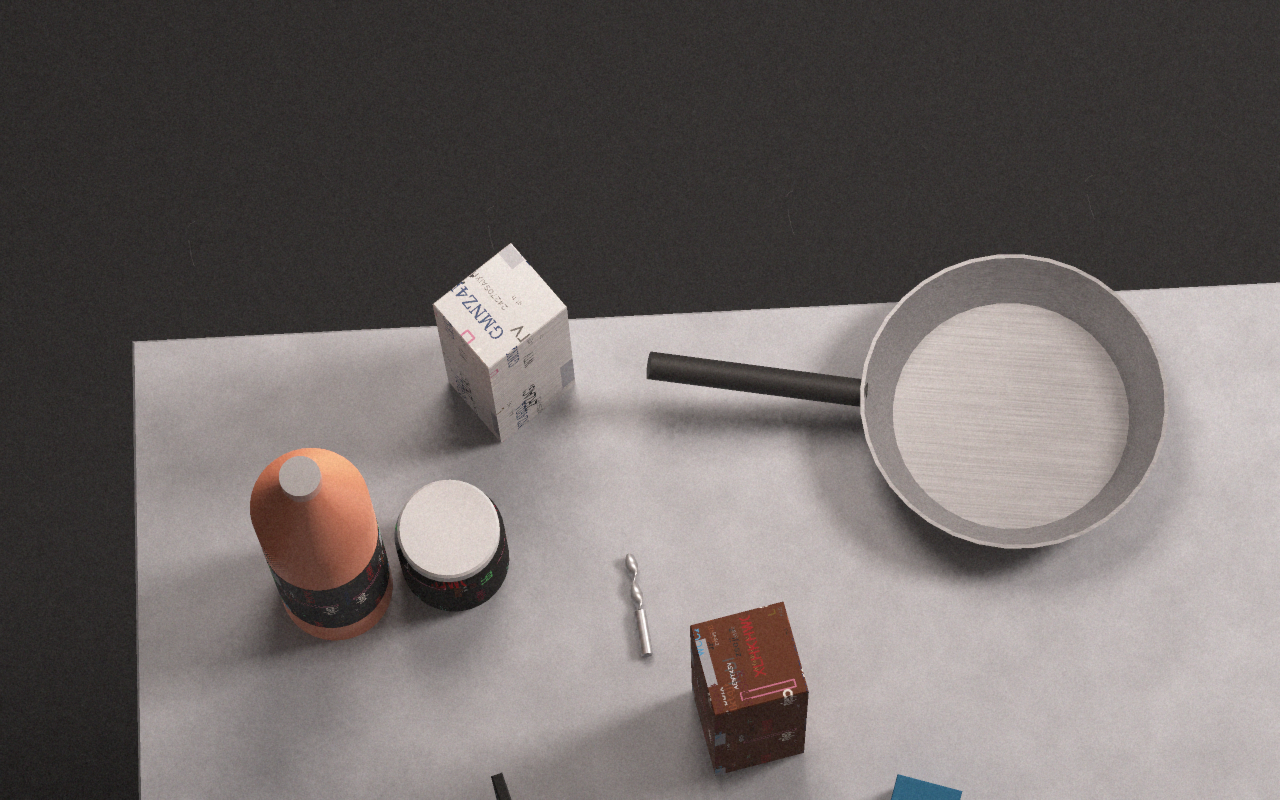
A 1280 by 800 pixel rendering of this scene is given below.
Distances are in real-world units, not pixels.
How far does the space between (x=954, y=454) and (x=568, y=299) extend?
2.893ft

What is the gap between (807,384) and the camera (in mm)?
3402

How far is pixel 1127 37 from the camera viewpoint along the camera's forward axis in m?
4.31

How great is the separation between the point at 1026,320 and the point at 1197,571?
0.24 m

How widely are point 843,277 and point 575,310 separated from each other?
0.26m

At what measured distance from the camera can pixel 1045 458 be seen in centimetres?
343.1

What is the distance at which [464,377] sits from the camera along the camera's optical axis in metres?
3.38

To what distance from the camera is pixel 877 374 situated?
134.88 inches

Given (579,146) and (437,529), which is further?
(579,146)

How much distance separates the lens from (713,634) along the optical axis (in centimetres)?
318.5

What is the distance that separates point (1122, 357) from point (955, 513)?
0.18m

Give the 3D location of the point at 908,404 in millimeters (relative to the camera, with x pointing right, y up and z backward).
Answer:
(212, -4, -3446)

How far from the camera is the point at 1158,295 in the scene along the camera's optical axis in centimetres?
347.3

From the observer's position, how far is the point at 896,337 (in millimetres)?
3438

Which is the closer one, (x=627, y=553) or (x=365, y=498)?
(x=365, y=498)

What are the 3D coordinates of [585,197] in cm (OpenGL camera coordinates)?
(-5.3, 19.8, -427.5)

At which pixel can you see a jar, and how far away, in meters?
[452, 545], 3.323 meters
